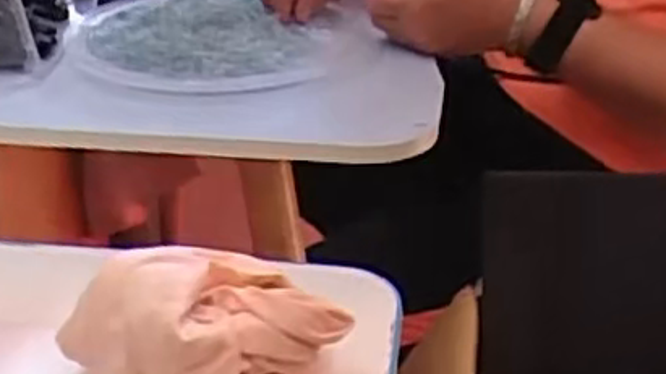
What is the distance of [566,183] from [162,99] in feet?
0.934

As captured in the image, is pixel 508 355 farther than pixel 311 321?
Yes

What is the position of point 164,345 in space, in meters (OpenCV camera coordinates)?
(-0.082, 0.078, 0.505)

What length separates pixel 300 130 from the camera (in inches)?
28.99

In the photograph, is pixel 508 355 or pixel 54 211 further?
pixel 54 211

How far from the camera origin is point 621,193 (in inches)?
27.12

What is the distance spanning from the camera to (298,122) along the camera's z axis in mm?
741

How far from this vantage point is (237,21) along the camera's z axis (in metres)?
0.838

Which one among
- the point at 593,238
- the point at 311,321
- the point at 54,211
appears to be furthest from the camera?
the point at 54,211

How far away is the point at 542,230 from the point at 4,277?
358 millimetres

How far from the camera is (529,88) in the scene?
92.5 centimetres

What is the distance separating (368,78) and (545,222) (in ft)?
0.601

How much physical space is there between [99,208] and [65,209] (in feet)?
0.204

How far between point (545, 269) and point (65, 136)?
1.111 ft

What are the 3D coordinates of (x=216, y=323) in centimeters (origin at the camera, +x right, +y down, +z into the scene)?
(-5.9, 6.9, 52.1)

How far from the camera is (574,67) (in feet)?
2.532

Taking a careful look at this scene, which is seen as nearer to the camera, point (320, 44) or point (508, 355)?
point (508, 355)

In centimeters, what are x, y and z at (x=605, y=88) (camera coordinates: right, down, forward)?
(20.2, -7.3, 76.9)

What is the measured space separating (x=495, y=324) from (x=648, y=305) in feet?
0.359

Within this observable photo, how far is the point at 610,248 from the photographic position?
711mm

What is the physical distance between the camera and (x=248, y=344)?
519 mm

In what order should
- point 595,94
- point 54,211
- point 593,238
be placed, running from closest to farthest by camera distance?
point 593,238 → point 595,94 → point 54,211

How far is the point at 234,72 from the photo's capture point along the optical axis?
2.436 feet
